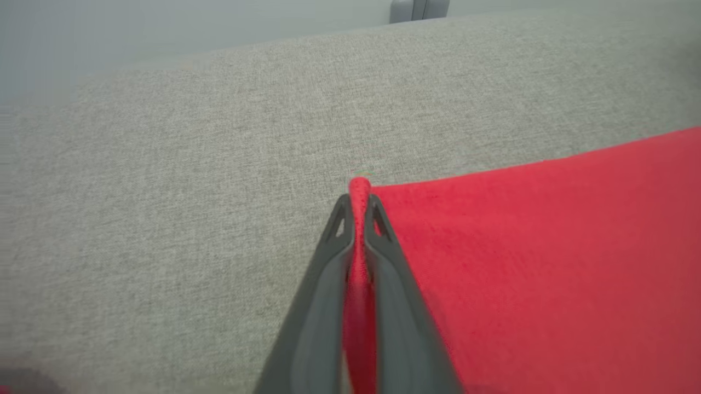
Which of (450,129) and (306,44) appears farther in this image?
(306,44)

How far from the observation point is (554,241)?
0.117m

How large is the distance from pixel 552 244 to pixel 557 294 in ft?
0.070

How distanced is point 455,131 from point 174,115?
0.168 meters

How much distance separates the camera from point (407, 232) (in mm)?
118

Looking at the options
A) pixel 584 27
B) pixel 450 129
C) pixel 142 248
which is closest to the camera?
pixel 142 248

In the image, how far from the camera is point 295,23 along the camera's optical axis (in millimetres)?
461

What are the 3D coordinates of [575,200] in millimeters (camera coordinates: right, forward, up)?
(108, 126, -6)

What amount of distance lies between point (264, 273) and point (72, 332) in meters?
0.086

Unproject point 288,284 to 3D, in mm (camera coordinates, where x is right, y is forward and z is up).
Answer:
(-26, 112, -41)

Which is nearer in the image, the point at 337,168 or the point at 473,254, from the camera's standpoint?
the point at 473,254

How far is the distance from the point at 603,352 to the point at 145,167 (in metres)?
0.229

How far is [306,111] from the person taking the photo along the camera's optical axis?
158 millimetres

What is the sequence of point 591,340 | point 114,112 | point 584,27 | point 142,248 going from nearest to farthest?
1. point 591,340
2. point 142,248
3. point 114,112
4. point 584,27

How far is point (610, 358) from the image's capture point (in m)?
0.096

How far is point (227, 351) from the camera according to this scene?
102 mm

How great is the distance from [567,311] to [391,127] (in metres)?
0.114

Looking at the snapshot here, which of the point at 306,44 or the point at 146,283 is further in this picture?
the point at 306,44

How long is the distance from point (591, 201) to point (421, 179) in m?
0.082

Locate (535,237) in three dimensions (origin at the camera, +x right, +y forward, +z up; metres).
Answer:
(0.083, 0.118, -0.022)

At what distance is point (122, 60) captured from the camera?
0.460 m

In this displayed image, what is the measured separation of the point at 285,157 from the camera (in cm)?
14.2

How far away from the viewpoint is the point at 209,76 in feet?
0.596
